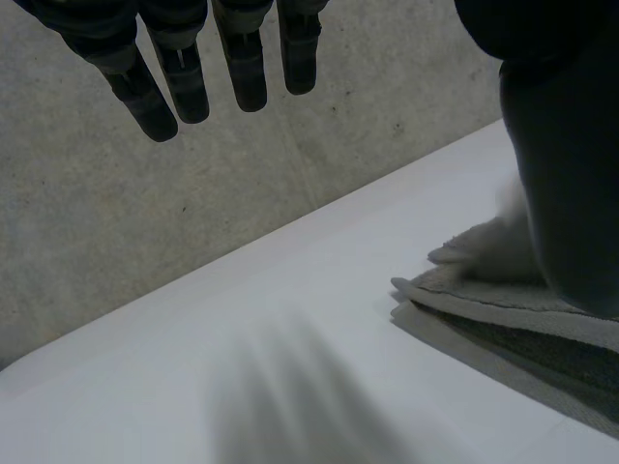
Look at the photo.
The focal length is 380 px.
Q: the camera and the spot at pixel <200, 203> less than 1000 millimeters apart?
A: yes
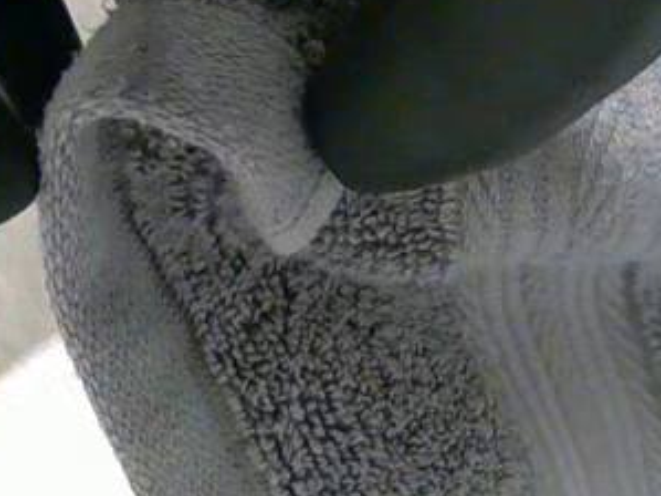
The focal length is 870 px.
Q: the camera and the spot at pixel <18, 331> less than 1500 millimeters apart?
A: yes
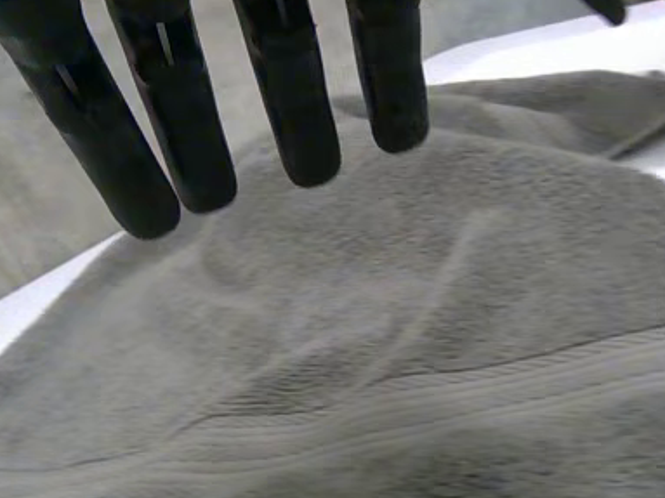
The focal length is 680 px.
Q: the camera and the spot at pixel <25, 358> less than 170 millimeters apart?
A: no
